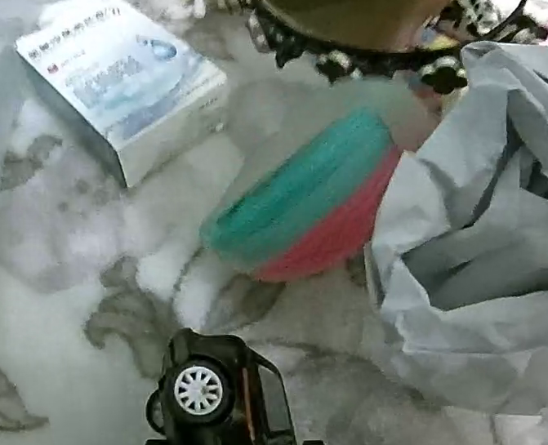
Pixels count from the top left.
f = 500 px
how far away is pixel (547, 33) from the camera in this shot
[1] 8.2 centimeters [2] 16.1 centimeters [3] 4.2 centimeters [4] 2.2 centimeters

2

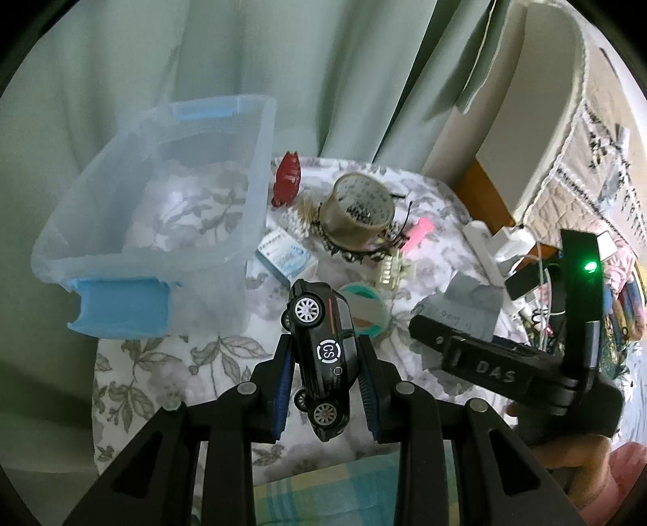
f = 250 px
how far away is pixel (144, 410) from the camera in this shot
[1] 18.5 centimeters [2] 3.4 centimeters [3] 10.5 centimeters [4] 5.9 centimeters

1

